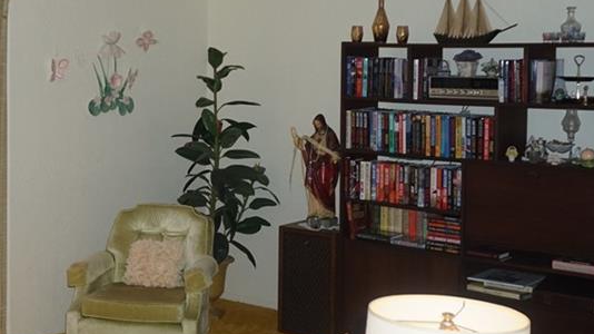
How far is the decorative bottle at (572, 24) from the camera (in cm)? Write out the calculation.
Opposite edges: (571, 6), (571, 42)
True size ≈ 18.7 cm
Size in pixels = 42 − 6 = 36 px
Focal length ≈ 980 px
Depth = focal length × true size / size in pixels = 980 × 18.7 / 36 = 509.1 cm
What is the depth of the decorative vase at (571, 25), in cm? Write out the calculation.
Opposite edges: (571, 5), (571, 41)
True size ≈ 18.6 cm
Size in pixels = 41 − 5 = 36 px
Depth = focal length × true size / size in pixels = 980 × 18.6 / 36 = 506.3 cm
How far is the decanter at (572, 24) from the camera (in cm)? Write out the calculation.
Opposite edges: (571, 6), (571, 42)
True size ≈ 18.7 cm
Size in pixels = 42 − 6 = 36 px
Depth = focal length × true size / size in pixels = 980 × 18.7 / 36 = 509.1 cm
